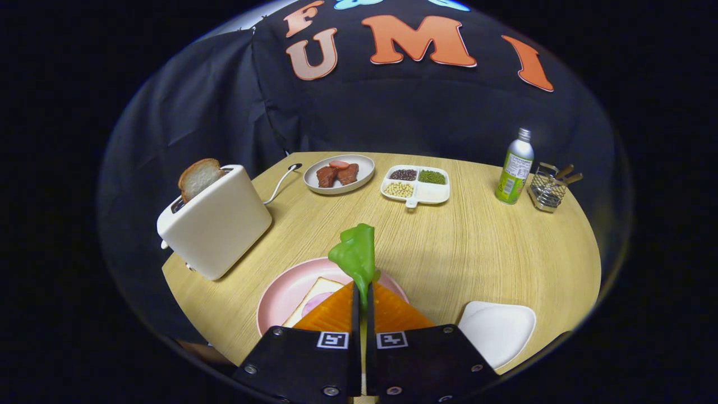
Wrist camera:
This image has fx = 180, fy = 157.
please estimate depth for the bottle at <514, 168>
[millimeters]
Close to 271 millimeters.
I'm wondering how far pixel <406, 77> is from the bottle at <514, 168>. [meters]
Roughly 0.490 meters.
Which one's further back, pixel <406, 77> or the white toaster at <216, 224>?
Pixel <406, 77> is further away.
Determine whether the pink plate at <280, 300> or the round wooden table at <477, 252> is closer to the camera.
I'd say the pink plate.
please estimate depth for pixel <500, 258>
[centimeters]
Estimated at 22.8 centimeters.
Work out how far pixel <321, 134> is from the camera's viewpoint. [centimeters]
Somewhere near 84.0 centimeters.
